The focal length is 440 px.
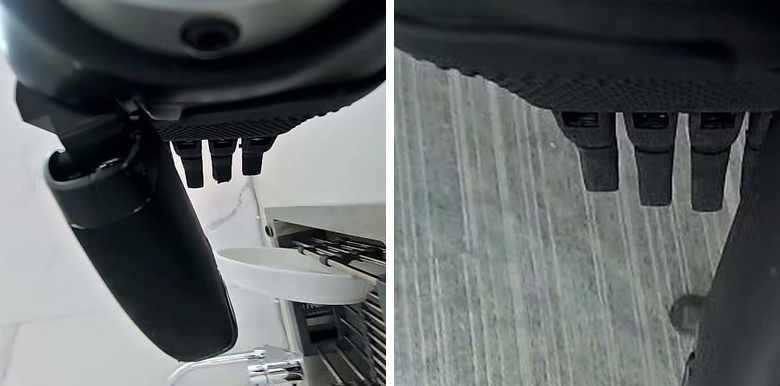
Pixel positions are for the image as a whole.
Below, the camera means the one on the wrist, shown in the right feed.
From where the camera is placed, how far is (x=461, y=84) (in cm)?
66.4

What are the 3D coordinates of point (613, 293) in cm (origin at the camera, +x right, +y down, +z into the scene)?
(3.6, 13.2, 58.7)

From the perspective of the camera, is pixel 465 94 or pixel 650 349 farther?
pixel 465 94

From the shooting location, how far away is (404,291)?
24.97 inches

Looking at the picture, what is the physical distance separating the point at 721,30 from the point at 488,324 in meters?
0.607

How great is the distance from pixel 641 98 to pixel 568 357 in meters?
0.554

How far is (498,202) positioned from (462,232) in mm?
60

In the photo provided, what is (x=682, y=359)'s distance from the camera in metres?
0.556

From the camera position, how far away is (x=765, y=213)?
0.059m

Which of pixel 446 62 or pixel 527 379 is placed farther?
pixel 527 379

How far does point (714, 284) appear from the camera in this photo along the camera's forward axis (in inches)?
3.10

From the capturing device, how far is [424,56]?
0.229ft

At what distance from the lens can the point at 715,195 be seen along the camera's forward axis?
6.40 inches

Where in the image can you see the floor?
[395, 298]

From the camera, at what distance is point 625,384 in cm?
56.7

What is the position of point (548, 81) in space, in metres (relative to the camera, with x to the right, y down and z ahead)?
(-0.006, -0.020, 0.081)

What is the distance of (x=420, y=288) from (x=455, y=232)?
82 mm

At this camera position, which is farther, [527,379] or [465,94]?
[465,94]
